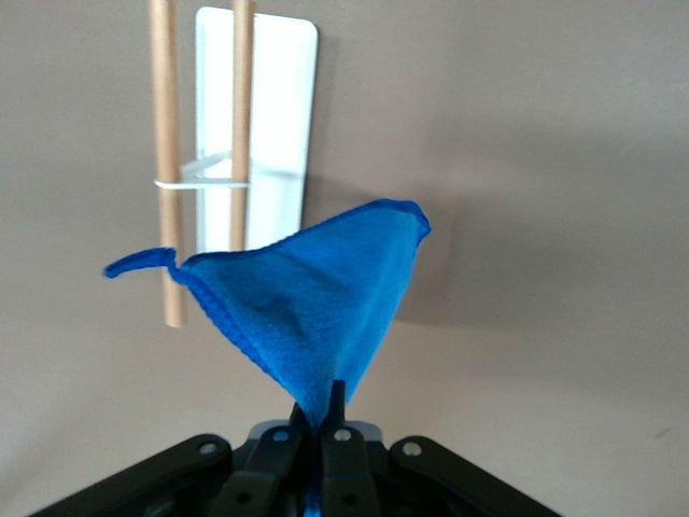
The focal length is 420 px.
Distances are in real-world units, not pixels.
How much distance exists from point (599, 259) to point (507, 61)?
21.0 cm

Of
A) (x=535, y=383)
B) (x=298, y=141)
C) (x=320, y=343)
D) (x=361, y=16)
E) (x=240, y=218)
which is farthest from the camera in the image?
(x=535, y=383)

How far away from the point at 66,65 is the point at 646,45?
0.519 meters

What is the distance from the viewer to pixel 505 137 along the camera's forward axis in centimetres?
37.8

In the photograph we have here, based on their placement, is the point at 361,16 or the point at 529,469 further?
the point at 529,469

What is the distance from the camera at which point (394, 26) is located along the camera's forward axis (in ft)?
1.161

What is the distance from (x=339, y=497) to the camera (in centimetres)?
8.6

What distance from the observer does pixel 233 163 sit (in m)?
0.307

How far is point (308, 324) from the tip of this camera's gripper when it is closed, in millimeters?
38

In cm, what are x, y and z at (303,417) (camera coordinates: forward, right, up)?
(13.1, -1.4, -4.8)

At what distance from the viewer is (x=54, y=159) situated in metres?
0.436

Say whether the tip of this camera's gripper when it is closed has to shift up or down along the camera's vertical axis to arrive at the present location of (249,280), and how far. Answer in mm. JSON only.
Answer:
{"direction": "up", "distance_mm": 55}

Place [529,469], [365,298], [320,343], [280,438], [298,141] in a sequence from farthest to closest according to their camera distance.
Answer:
[529,469], [298,141], [365,298], [320,343], [280,438]

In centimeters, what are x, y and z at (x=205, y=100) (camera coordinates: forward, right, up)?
(39.2, -13.5, 15.3)

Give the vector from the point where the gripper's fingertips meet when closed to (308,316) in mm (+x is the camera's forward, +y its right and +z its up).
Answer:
(3, -5, 41)

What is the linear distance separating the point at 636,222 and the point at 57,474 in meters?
0.837

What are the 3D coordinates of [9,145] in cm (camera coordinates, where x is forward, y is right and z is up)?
(43.5, -35.6, 12.3)

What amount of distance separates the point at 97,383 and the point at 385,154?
0.479m

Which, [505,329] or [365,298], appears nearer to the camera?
[365,298]

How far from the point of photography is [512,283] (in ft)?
1.414

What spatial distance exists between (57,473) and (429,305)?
2.039 feet

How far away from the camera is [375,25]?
35.5 centimetres

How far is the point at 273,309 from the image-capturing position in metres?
0.164

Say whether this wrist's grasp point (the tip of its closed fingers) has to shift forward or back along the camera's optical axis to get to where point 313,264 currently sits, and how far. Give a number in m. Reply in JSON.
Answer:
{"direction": "forward", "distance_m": 0.025}

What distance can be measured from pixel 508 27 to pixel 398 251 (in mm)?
258

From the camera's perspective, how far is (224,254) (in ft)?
0.589
